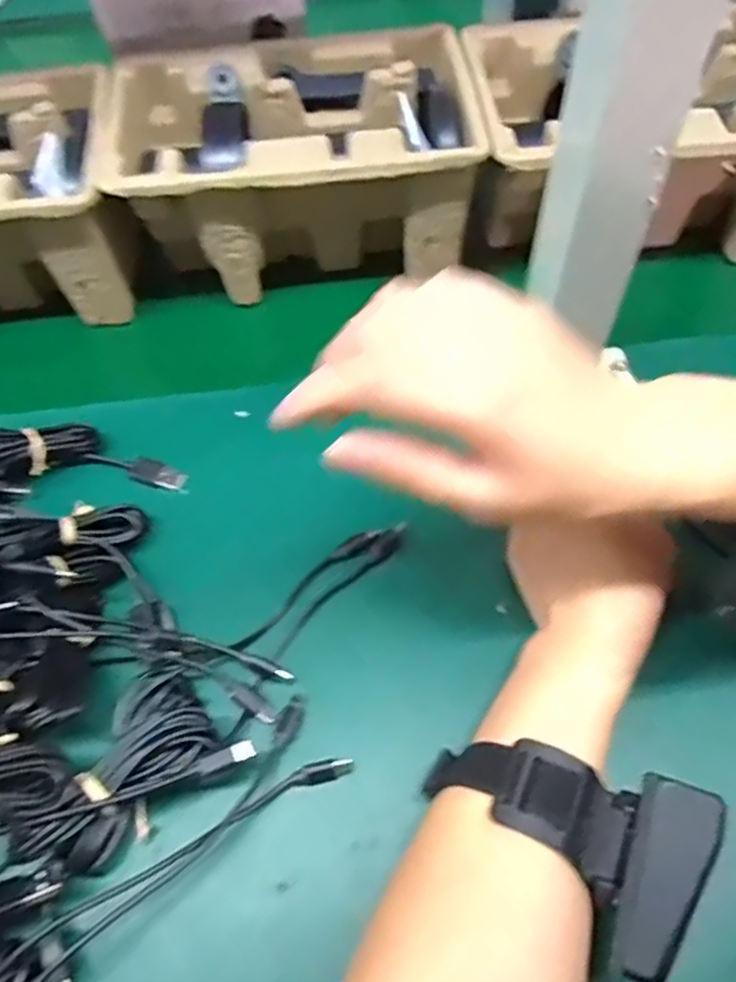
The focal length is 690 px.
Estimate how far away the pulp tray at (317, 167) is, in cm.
47.7
